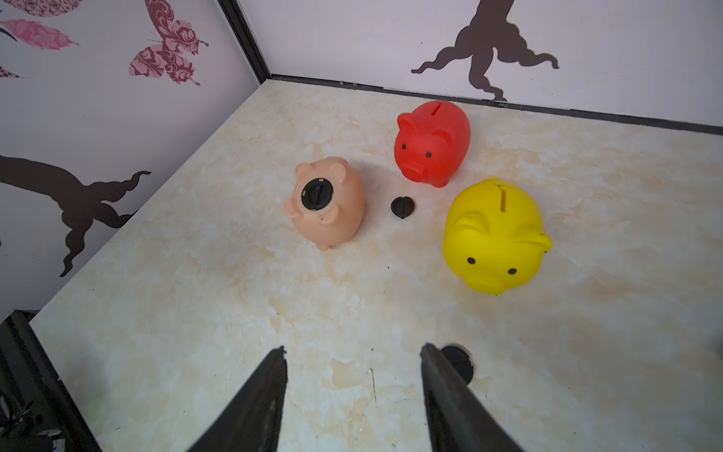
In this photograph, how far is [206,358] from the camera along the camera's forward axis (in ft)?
1.143

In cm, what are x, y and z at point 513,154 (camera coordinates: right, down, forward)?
(26.0, -9.4, 40.6)

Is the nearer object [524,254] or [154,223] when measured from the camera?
[524,254]

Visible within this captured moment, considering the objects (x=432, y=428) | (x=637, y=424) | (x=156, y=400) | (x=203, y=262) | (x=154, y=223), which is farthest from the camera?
(x=154, y=223)

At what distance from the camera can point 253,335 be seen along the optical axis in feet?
1.147

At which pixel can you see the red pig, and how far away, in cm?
[432,145], 33.5 cm

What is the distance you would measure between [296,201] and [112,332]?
0.371 metres

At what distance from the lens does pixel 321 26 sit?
1.888 feet

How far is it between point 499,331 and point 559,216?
172 millimetres

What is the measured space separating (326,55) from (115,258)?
60.9cm

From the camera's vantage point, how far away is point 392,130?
500 millimetres

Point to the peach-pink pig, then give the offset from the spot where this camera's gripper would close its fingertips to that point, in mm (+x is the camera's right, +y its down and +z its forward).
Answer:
(332, 219), offset (-24, -48, 211)

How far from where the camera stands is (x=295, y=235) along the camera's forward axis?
0.420 m

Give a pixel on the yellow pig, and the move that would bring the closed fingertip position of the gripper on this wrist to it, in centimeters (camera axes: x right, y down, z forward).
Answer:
(494,238), offset (13.6, -3.1, 14.8)

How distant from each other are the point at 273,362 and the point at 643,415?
1.132ft

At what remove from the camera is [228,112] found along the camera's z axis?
713 millimetres

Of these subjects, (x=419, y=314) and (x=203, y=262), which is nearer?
(x=419, y=314)

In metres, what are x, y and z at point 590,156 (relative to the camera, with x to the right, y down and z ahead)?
(0.353, -0.083, 0.373)

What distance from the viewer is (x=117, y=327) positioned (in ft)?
1.335

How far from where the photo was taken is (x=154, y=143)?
591 millimetres

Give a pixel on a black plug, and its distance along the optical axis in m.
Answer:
[317,193], 0.332 m
